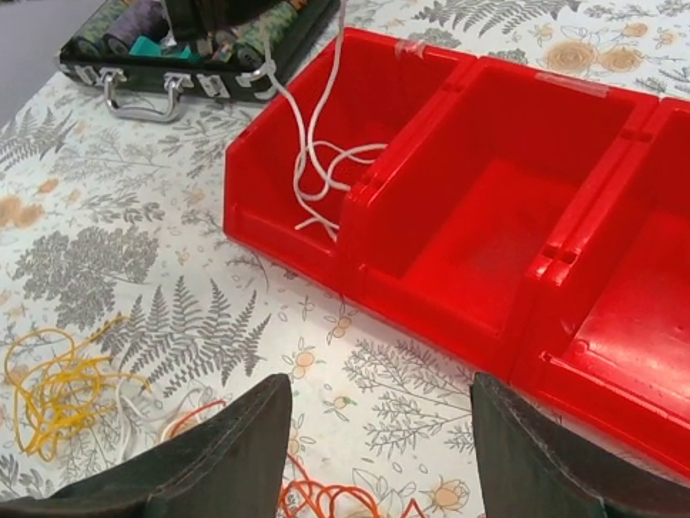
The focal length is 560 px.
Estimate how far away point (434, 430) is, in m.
0.33
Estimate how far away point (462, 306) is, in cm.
36.6
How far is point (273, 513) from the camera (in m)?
0.12
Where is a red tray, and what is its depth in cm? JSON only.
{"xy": [623, 253], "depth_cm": 35.2}
